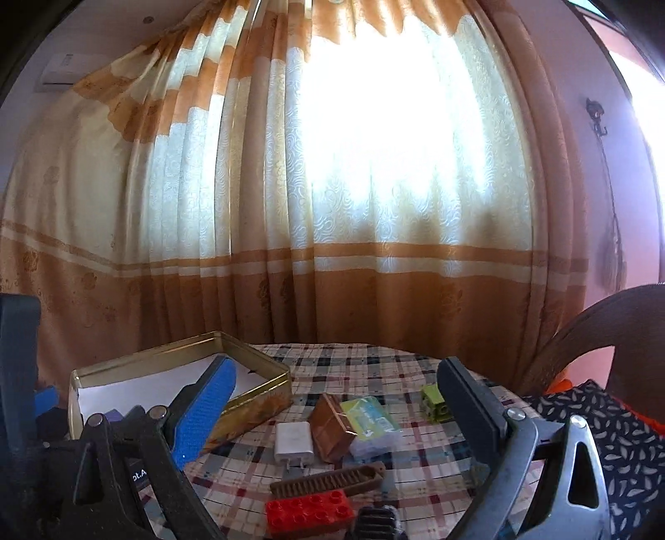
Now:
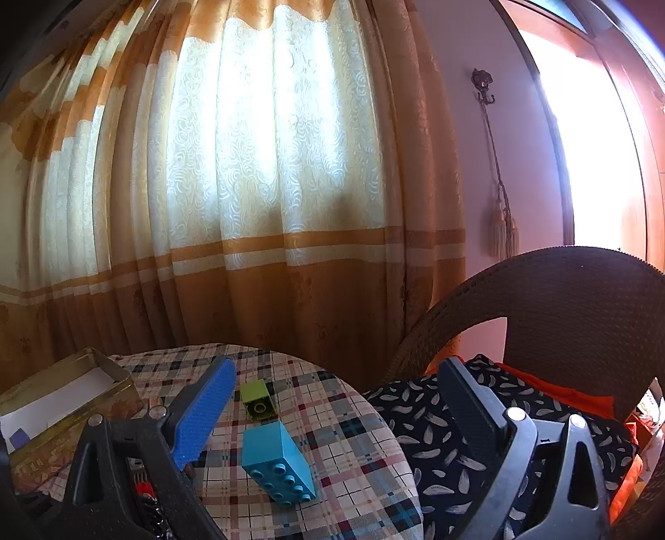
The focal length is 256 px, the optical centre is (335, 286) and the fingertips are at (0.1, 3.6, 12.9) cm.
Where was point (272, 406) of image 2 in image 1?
[449, 409]
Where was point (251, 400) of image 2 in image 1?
[438, 402]
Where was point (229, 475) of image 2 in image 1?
[423, 476]
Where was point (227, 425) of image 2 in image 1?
[406, 426]
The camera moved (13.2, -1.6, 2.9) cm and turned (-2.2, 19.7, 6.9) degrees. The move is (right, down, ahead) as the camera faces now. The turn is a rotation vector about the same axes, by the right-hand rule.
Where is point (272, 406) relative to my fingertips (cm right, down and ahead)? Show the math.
In image 1: (449, 409)
Lens distortion: too large to triangulate
Depth by eye ≈ 25.9 cm
Right of the camera ≈ -7.1 cm
Down from the camera ≈ 13.4 cm
From the fingertips = (right, down, depth) − fingertips = (-7.1, 13.4, 25.9) − (0.1, 3.6, 12.9) = (-7.2, 9.8, 13.0) cm
Between the fingers? no
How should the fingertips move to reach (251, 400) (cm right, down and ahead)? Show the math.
In image 1: (438, 402)
Lens distortion: too large to triangulate
Depth by eye ≈ 24.8 cm
Right of the camera ≈ -9.1 cm
Down from the camera ≈ 12.4 cm
From the fingertips = (right, down, depth) − fingertips = (-9.1, 12.4, 24.8) − (0.1, 3.6, 12.9) = (-9.2, 8.8, 11.9) cm
Between the fingers? no
